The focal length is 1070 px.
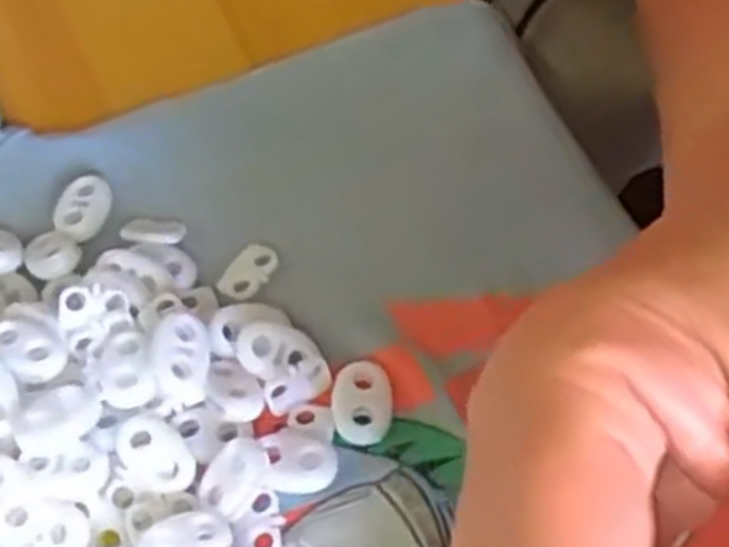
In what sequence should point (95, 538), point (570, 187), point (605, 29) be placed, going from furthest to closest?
1. point (605, 29)
2. point (570, 187)
3. point (95, 538)

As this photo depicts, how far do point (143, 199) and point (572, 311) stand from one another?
179 mm

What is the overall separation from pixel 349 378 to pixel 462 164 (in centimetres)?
8.0

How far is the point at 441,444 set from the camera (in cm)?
26.5

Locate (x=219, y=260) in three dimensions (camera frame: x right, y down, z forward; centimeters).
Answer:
(-4.1, -0.4, 29.9)

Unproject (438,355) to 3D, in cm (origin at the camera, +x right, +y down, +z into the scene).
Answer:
(1.9, 2.1, 27.6)

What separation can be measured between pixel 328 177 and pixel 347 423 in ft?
0.278

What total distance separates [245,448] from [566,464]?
0.388ft

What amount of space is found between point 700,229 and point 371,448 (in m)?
0.114

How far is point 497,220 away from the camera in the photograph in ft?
0.985

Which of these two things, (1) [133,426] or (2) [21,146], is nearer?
(1) [133,426]

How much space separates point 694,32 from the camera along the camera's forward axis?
27.0 centimetres

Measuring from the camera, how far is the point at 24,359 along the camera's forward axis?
0.263 meters

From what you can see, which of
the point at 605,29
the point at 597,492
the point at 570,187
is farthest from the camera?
the point at 605,29

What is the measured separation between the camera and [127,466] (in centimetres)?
25.7

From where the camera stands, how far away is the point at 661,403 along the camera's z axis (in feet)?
0.528

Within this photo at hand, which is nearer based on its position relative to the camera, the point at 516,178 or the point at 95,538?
the point at 95,538

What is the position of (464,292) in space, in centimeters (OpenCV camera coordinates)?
(2.6, 0.5, 28.7)

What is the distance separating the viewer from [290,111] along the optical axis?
13.04 inches

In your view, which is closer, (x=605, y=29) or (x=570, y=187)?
(x=570, y=187)

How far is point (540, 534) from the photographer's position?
0.148m

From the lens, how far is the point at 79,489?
0.250 metres

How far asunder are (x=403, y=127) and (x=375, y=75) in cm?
2.1
